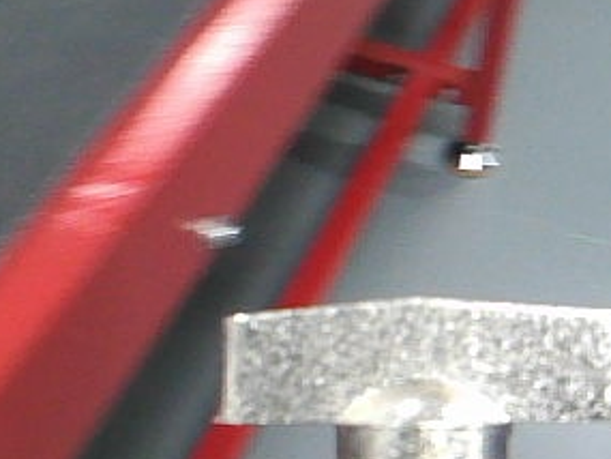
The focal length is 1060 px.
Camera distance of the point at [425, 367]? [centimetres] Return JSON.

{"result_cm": 11.4}

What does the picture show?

A blurry close view of red bars over a grey surface, with a speckled silver-grey metallic-looking piece in the foreground.

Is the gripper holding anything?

Nothing can be clearly seen being held by the gripper.

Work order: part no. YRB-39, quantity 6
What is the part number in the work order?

The part number is YRB-39.

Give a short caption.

Red bars above a grey surface

